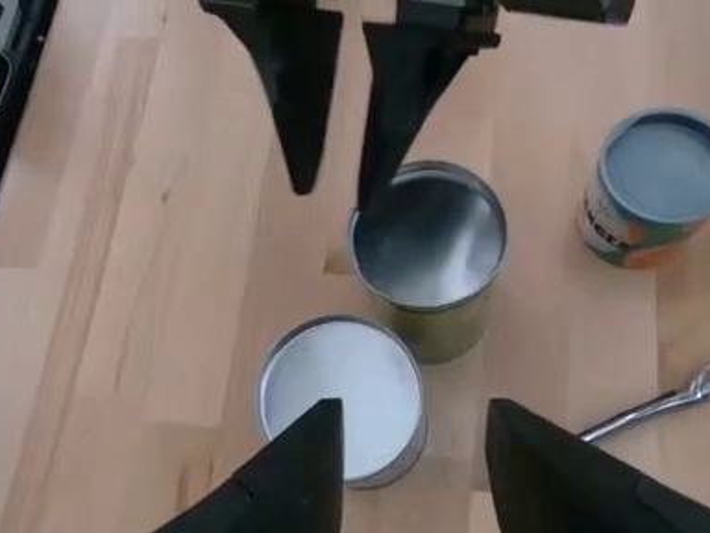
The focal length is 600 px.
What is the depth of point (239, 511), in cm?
6.5
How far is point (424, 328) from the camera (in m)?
0.270
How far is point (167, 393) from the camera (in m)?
0.349
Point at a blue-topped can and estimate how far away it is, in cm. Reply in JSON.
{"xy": [664, 185], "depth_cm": 29.6}
